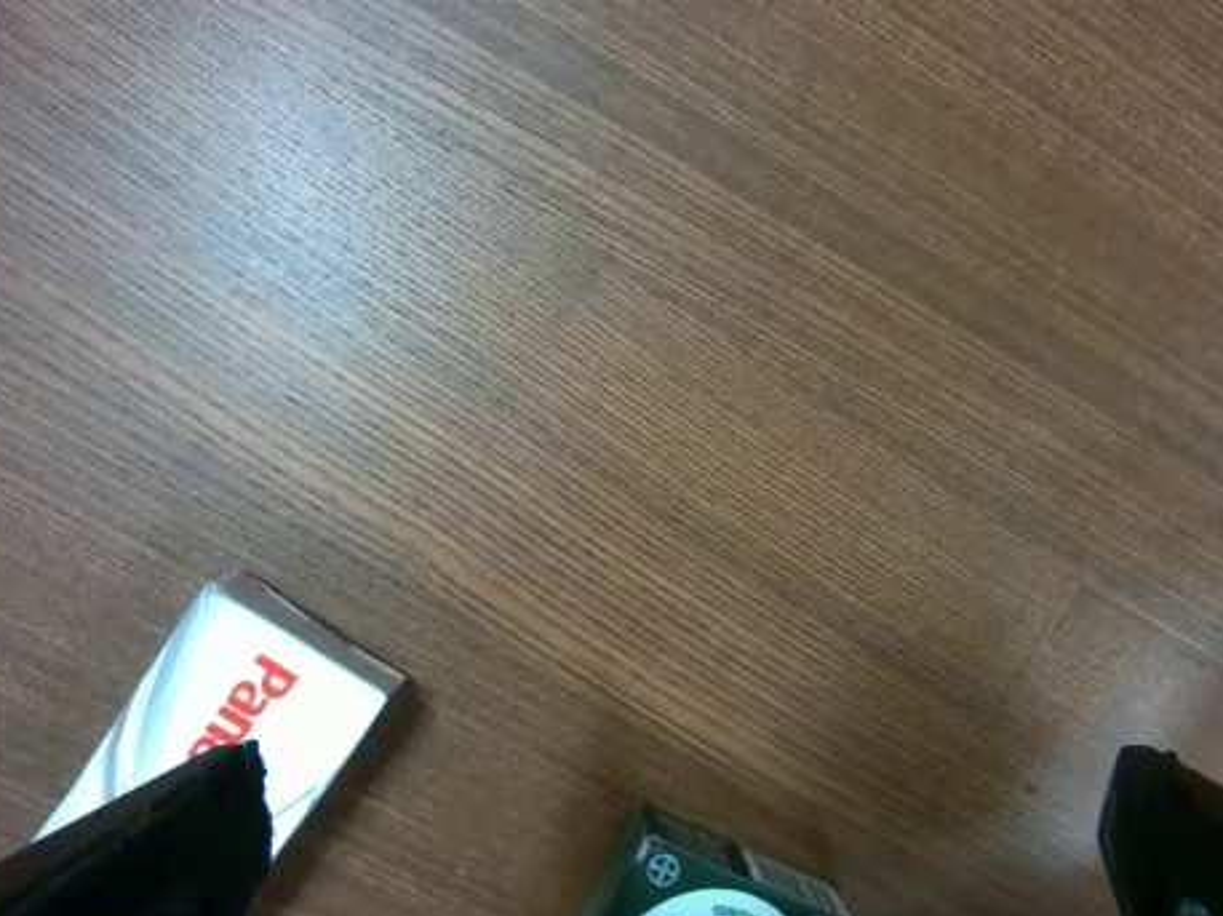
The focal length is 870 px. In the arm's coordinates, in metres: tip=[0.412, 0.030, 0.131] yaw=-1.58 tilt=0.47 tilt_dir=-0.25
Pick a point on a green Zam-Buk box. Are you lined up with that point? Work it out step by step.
Green Zam-Buk box: pixel (698, 898)
Spot straight below the gripper: (624, 607)
Offset right in the picture ≈ 0.019 m
Offset up in the picture ≈ -0.068 m
Picture right, in the arm's axes = (cos(yaw), sin(yaw)) = (cos(-1.58), sin(-1.58)) = (-0.009, -1.000)
Picture up, in the arm's axes = (-sin(yaw), cos(yaw)) = (1.000, -0.009)
Move = offset right × picture right + offset up × picture up = 0.019 × (-0.009, -1.000) + (-0.068) × (1.000, -0.009) = (-0.068, -0.018) m
Target = tip + move = (0.412, 0.030) + (-0.068, -0.018) = (0.344, 0.012) m
Length of the move = √((-0.068)² + (-0.018)²) = 0.070 m
Lined up (within 0.02 m)? 0.070 ≥ 0.02, so no
